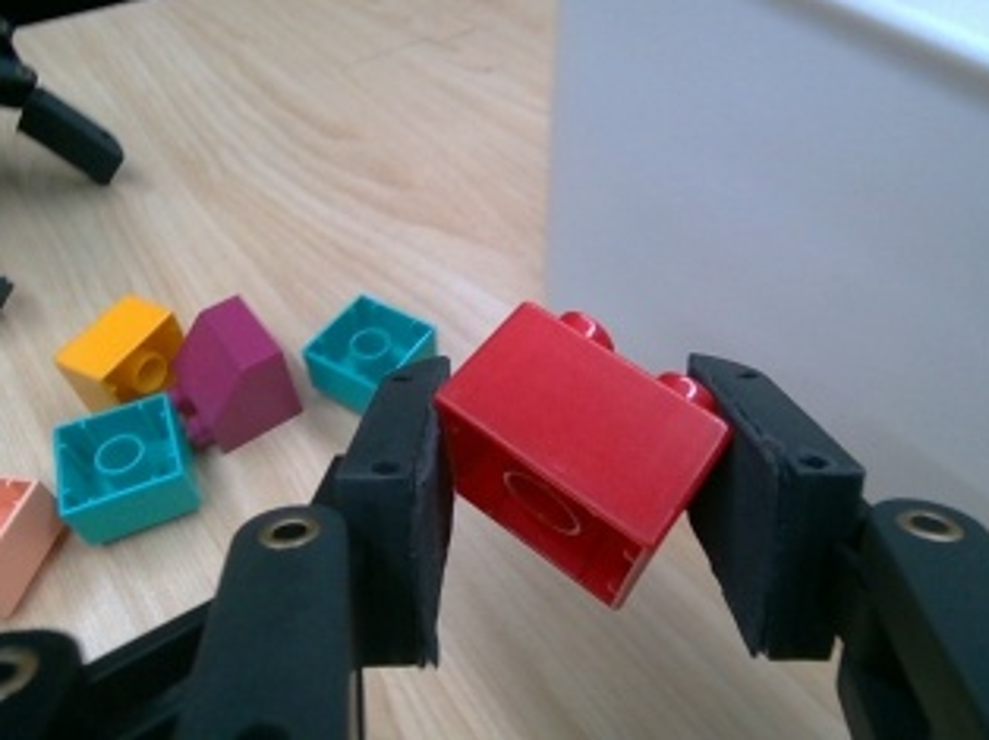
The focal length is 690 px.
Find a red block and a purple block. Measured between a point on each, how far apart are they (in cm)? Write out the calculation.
Red block: pixel (577, 451), depth ~ 8.4 cm
Purple block: pixel (237, 373), depth ~ 20.1 cm
Difference across the image ~ 8.9 cm
Depth difference = 20.1 - 8.4 = 11.7 cm
Straight-line distance = sqrt(difference across the image**2 + depth difference**2) = sqrt(8.9**2 + 11.7**2) = 14.7 cm
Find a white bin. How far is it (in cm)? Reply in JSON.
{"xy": [867, 281], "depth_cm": 12.2}
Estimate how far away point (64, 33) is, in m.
0.402
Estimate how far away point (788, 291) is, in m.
0.139
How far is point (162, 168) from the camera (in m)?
0.319
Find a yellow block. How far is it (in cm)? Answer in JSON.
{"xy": [121, 351], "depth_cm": 20.6}
